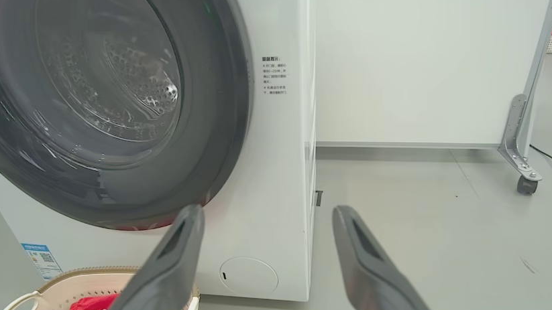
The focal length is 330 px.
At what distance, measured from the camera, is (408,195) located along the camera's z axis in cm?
94.1

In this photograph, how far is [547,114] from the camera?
1.450 meters

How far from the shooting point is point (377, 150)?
120.0 centimetres

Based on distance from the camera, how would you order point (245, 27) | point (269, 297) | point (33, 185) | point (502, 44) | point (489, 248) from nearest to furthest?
point (245, 27) → point (33, 185) → point (269, 297) → point (489, 248) → point (502, 44)

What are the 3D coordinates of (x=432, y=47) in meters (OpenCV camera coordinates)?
(0.401, -0.272, 0.923)

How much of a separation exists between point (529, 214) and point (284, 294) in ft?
2.219

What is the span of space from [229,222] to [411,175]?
0.714 m

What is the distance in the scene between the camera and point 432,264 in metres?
0.693

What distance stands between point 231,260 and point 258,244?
64 mm

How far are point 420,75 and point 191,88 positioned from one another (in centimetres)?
75.0

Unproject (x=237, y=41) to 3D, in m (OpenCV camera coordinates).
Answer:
(-0.040, -0.116, 0.363)

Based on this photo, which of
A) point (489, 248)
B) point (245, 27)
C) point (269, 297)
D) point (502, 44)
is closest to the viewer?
point (245, 27)

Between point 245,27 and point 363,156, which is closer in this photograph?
point 245,27

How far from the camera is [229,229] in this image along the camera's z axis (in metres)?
0.515

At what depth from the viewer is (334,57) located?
3.159 feet

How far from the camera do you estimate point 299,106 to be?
1.381ft

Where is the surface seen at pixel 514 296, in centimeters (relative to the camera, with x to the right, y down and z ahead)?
(45.0, 26.6, 60.4)

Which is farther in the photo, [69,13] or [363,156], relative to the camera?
[363,156]

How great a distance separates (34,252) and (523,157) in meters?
1.258

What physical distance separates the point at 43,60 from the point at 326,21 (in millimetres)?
676

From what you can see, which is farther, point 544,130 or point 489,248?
point 544,130

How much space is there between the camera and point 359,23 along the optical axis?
3.010ft

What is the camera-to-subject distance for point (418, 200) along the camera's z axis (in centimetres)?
91.4
